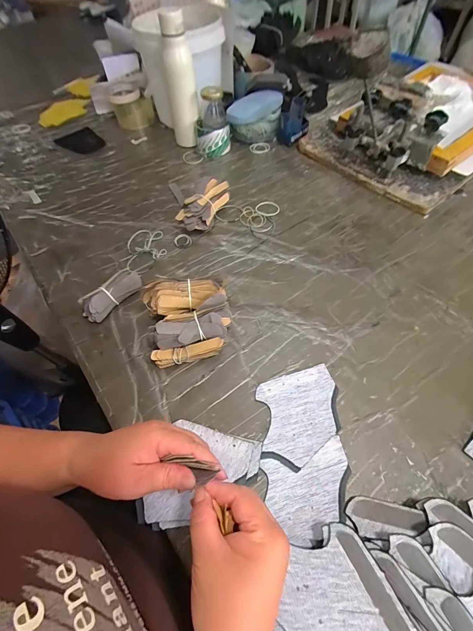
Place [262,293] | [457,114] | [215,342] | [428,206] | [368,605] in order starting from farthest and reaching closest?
[457,114]
[428,206]
[262,293]
[215,342]
[368,605]

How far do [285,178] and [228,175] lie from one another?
0.422 ft

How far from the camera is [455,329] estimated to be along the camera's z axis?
44.1cm

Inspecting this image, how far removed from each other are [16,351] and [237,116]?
2.811ft

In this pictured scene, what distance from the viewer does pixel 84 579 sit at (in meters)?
0.209

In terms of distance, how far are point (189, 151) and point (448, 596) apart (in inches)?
33.87

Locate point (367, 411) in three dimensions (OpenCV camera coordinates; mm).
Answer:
(166, 122, 381)

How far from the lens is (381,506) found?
12.25 inches

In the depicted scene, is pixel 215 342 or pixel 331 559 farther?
pixel 215 342

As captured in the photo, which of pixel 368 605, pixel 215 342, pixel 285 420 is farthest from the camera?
pixel 215 342

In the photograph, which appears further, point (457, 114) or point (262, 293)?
point (457, 114)

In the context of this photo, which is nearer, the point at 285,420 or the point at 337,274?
the point at 285,420

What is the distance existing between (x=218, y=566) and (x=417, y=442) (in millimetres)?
275

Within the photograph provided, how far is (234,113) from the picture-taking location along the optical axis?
67.9 centimetres

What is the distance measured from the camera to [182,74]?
67.9 cm

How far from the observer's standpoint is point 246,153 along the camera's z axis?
739 mm

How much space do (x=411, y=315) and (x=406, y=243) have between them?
0.521ft

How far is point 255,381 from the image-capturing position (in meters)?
0.408

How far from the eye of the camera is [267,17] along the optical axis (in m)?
1.098

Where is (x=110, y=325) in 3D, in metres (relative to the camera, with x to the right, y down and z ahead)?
(-0.195, 0.016, 0.460)

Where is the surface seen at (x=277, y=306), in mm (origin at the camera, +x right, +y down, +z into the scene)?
(65, -13, 479)

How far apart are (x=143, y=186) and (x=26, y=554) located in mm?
656

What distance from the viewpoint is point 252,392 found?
0.398 meters
